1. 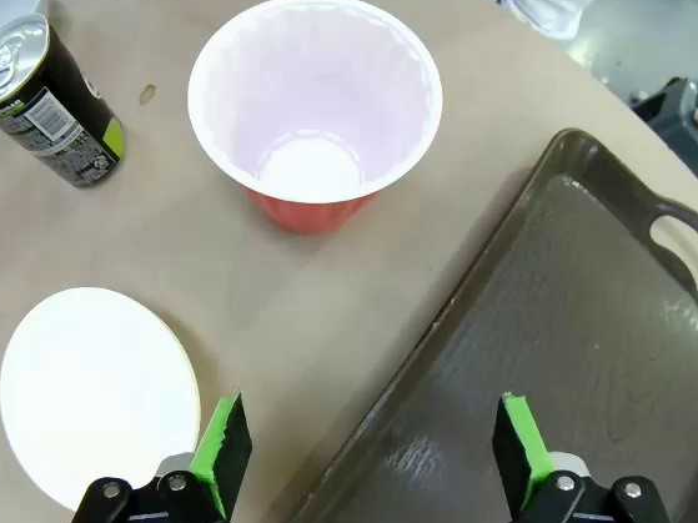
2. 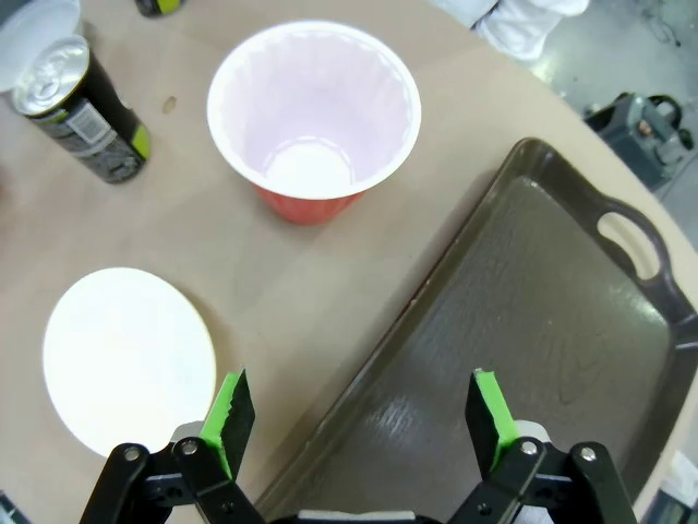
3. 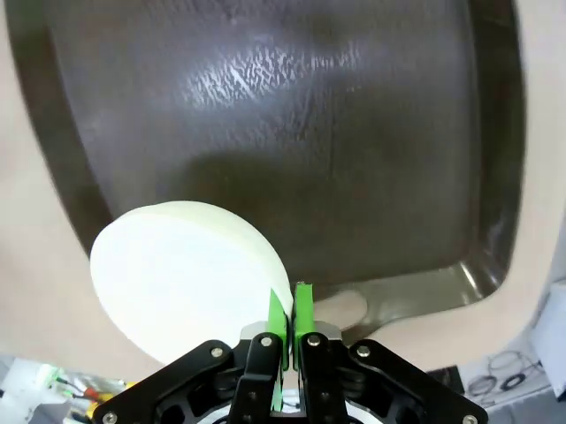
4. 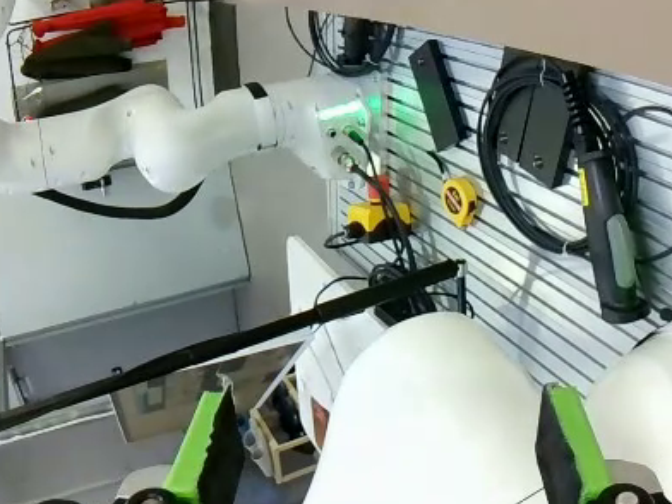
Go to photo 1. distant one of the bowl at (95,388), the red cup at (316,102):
the red cup
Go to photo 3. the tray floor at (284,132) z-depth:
17.0 centimeters
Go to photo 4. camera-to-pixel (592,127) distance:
58.9 centimeters
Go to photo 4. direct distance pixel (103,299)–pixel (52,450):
133.6 centimeters
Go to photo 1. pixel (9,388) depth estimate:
17.7 centimeters
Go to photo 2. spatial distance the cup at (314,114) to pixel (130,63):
18.2 centimeters
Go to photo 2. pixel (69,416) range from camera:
18.1 centimeters
